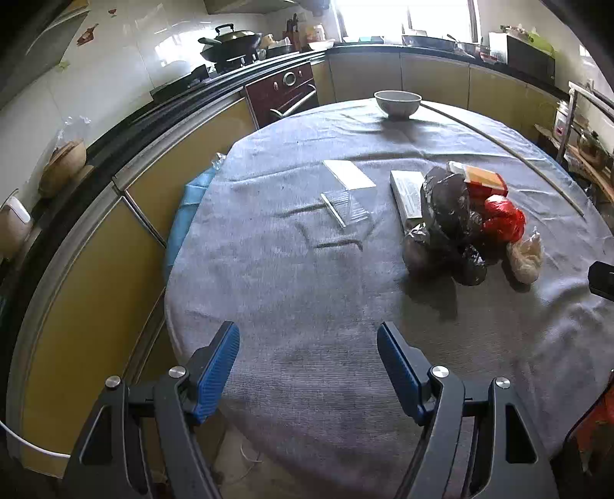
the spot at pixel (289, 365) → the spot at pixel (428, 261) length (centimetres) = 15
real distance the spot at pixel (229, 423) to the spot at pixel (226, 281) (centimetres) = 15
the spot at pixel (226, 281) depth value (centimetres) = 26
